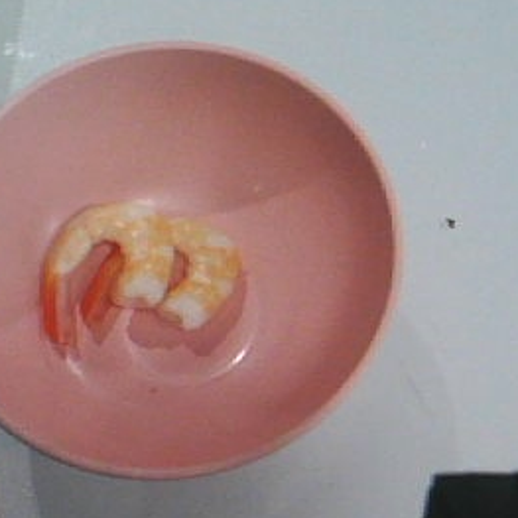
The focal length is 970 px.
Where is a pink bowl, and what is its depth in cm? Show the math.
Position in the image: (209, 132)
Edges: (47, 452), (278, 67)
Span in pixels = sqrt((278 - 47)^2 + (452 - 67)^2) = 449 px
Physical span ≈ 13.3 cm
Depth = focal length * physical span / span in pixels = 970 * 13.3 / 449 = 28.7 cm
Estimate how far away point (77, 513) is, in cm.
30.7
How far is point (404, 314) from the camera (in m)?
0.33
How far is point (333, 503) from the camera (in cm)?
30.3
